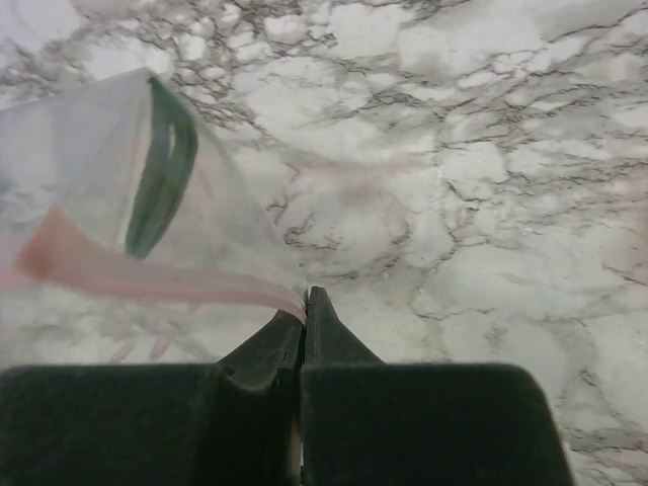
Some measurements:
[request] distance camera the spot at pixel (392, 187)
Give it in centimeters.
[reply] 29.7
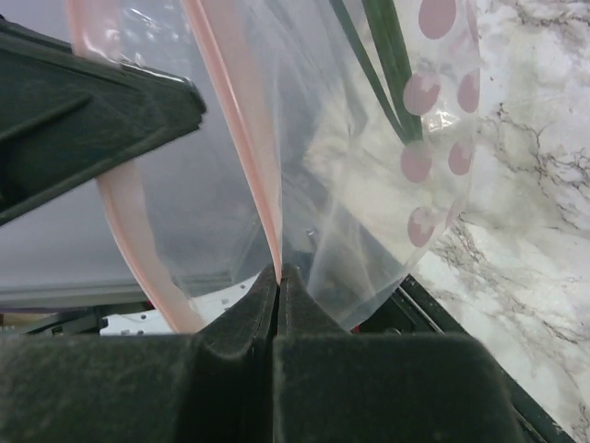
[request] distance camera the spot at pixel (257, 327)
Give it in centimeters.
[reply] 8.3
